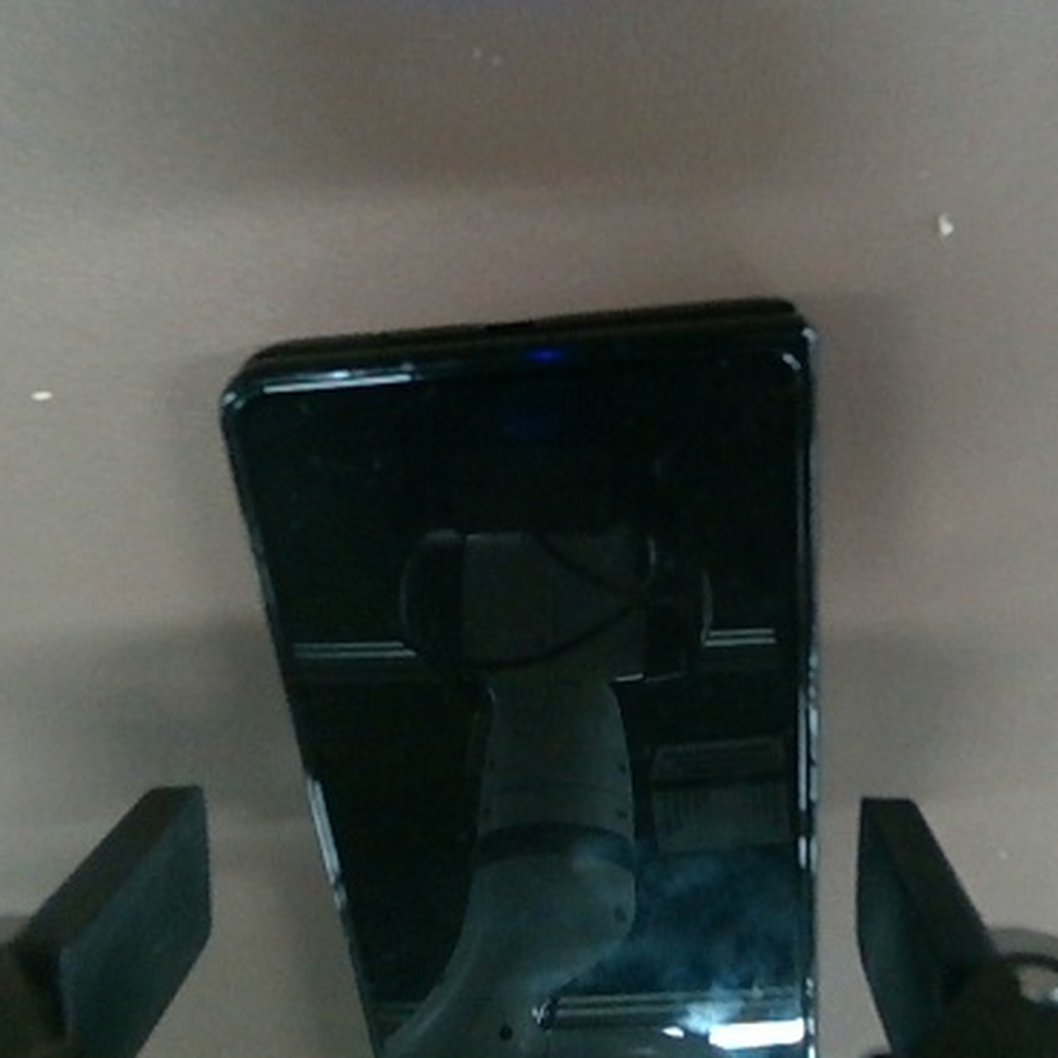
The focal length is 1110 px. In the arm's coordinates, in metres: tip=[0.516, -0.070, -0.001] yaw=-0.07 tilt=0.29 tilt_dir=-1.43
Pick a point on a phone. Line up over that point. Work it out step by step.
Phone: pixel (539, 699)
Going straight down, the gripper lands at: (543, 821)
Gap right in the picture: about 0.000 m
Gap up in the picture: about 0.027 m
Picture right, in the arm's axes = (cos(yaw), sin(yaw)) = (cos(-0.07), sin(-0.07)) = (0.998, -0.070)
Picture up, in the arm's axes = (-sin(yaw), cos(yaw)) = (0.070, 0.998)
Move = gap right * picture right + gap up * picture up = 0.000 * (0.998, -0.070) + 0.027 * (0.070, 0.998) = (0.002, 0.027) m
New position = tip + move = (0.516, -0.070) + (0.002, 0.027) = (0.518, -0.043) m
Distance to move = sqrt(0.002^2 + 0.027^2) = 0.027 m
Lined up already (within 0.02 m)? 0.027 >= 0.02, so no
